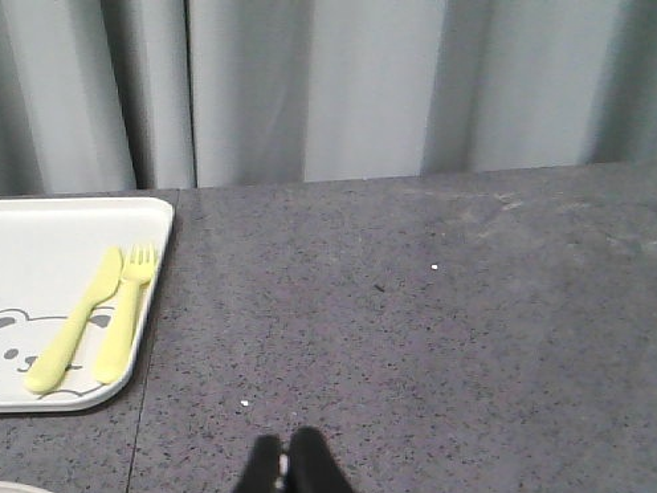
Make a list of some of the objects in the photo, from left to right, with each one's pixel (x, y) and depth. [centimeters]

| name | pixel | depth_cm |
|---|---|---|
| yellow plastic knife | [48, 370] | 42.1 |
| yellow plastic fork | [139, 268] | 51.2 |

